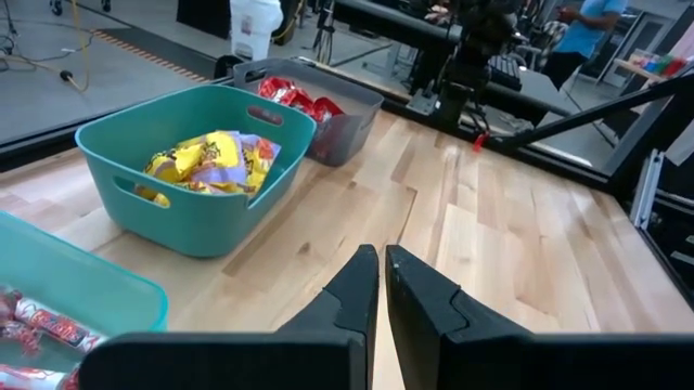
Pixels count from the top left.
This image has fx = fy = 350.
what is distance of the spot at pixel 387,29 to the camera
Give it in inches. Depth: 40.4 in.
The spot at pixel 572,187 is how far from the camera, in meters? It's about 0.657 m away.
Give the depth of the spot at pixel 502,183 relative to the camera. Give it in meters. 0.589 m.
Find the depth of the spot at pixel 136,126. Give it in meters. Approximately 0.324 m.
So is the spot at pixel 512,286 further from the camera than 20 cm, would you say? Yes
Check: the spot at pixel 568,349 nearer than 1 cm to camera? No
